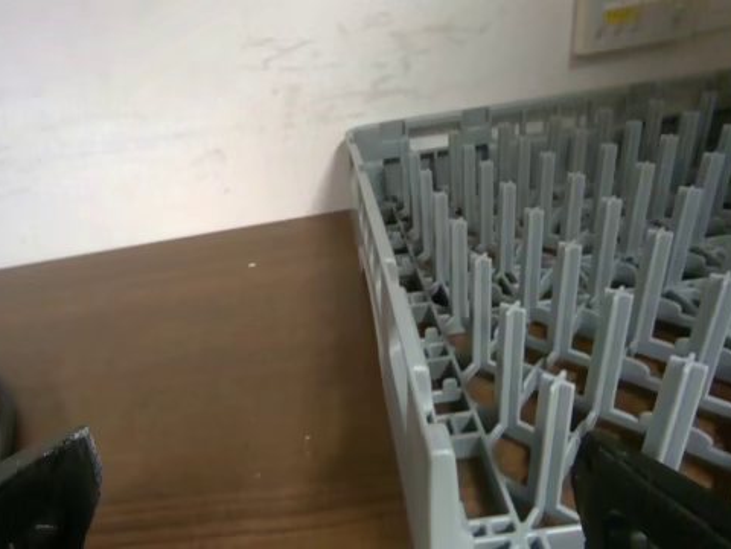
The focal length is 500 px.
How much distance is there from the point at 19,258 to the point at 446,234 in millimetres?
532

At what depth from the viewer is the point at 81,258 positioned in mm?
584

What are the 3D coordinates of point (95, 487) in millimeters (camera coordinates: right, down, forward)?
(-52, 41, 91)

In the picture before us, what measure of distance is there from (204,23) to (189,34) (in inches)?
0.76

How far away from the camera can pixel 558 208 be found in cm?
51.8

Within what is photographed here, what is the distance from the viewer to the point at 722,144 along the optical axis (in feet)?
1.518

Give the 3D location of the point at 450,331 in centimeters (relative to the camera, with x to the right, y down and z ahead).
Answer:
(6.2, 4.2, 37.3)

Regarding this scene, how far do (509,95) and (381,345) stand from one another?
0.392 metres

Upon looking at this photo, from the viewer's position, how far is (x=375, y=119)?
1.864ft

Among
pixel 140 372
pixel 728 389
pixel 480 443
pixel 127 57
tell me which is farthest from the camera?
pixel 127 57

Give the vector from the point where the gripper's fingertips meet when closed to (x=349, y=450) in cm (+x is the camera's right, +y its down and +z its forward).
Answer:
(-0.3, 7.3, 20.7)

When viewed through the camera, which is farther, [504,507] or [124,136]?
[124,136]

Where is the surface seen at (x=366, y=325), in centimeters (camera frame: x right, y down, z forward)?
(0.0, 4.2, 40.9)

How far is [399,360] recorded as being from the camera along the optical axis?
240mm

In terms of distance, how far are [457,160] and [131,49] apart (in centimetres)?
36.5

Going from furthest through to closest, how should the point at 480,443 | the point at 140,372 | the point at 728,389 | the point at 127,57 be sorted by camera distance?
1. the point at 127,57
2. the point at 140,372
3. the point at 728,389
4. the point at 480,443

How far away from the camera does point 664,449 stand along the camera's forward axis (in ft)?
0.751

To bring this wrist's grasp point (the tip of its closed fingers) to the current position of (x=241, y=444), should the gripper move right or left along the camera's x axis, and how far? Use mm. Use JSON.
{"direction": "left", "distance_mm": 73}

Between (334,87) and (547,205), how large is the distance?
0.846ft

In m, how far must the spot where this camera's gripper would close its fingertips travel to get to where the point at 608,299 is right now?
0.208

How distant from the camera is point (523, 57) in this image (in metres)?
0.561

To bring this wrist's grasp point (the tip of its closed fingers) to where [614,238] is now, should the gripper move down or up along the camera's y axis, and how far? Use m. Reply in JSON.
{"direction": "up", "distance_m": 0.060}

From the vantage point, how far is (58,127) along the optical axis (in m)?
0.519

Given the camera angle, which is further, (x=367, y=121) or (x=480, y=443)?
(x=367, y=121)

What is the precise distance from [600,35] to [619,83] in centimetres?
6.7

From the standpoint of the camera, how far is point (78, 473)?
0.278ft

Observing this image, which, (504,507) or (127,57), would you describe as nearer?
(504,507)
